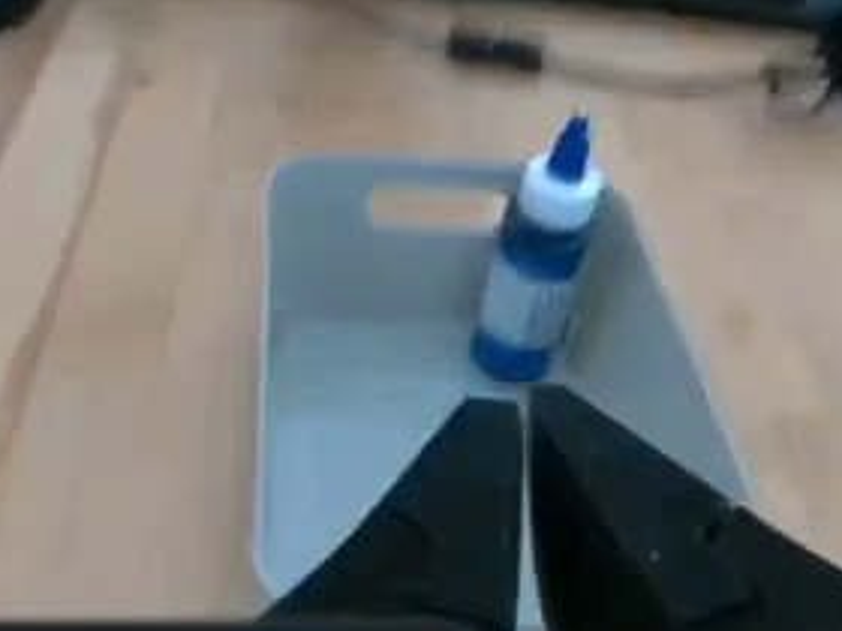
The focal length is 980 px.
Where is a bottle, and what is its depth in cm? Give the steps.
Position in the image: (551, 208)
Edges: (500, 237), (581, 259)
Apparent size = √((581 - 500)² + (259 - 237)²) = 84 px
Physical size ≈ 3.1 cm
Distance = focal length × physical size / apparent size = 980 × 3.1 / 84 = 36.2 cm
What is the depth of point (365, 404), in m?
0.379
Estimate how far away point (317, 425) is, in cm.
36.8
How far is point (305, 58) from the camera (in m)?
0.582
